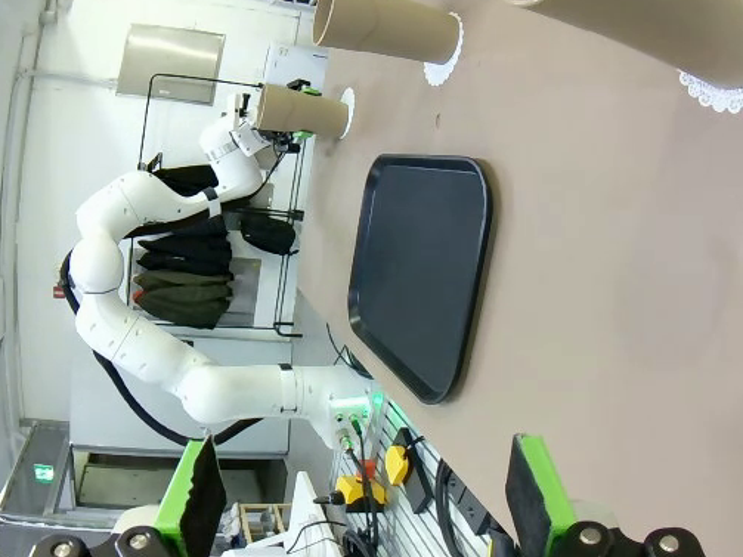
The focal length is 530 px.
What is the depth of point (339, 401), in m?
1.059
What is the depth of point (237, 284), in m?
4.481
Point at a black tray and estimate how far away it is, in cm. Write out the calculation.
Location: (426, 217)
Opposite edges: (399, 377), (436, 157)
Apparent size = √((436 - 399)² + (377 - 157)²) = 223 px
Physical size ≈ 26.5 cm
Distance from the camera = focal length · physical size / apparent size = 530 · 26.5 / 223 = 63.0 cm
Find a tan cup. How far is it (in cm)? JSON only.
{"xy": [359, 18], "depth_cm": 52.3}
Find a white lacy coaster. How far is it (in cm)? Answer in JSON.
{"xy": [721, 99], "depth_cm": 25.1}
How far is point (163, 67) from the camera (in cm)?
379.9
